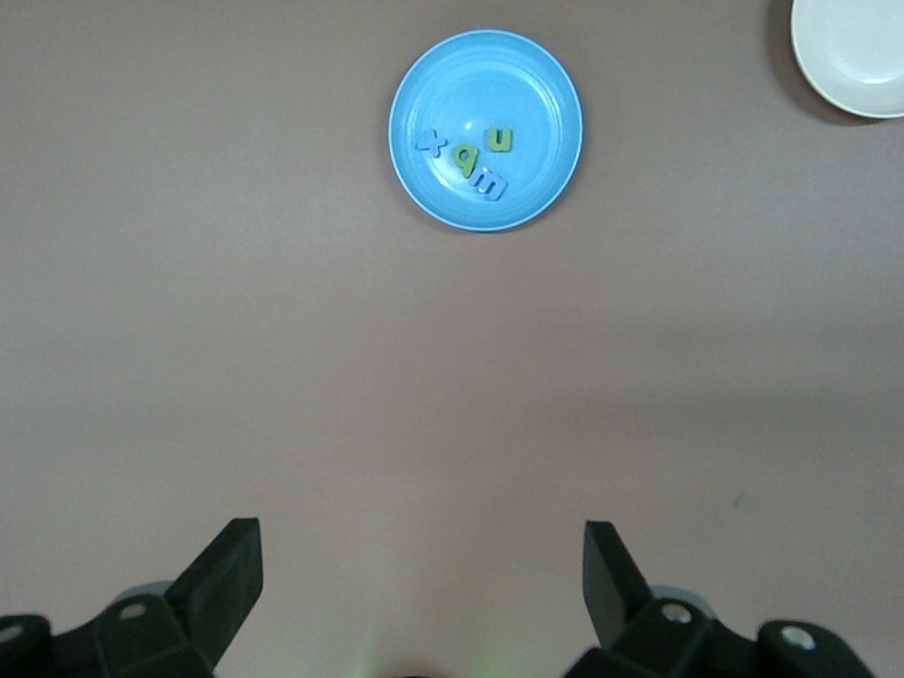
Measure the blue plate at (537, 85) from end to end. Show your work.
Real size ≈ 20.1 cm
Opposite edges: (485, 30), (485, 232)
Size in pixels = 232 − 30 = 202 px
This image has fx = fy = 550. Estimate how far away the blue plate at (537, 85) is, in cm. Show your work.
Distance = focal length × real size / size in pixels = 550 × 20.1 / 202 = 54.7 cm
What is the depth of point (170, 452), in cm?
66.6
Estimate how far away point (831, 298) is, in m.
0.593
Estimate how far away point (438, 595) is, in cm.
67.7
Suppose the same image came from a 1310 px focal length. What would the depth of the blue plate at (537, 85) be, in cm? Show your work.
Distance = focal length × real size / size in pixels = 1310 × 20.1 / 202 = 130.4 cm
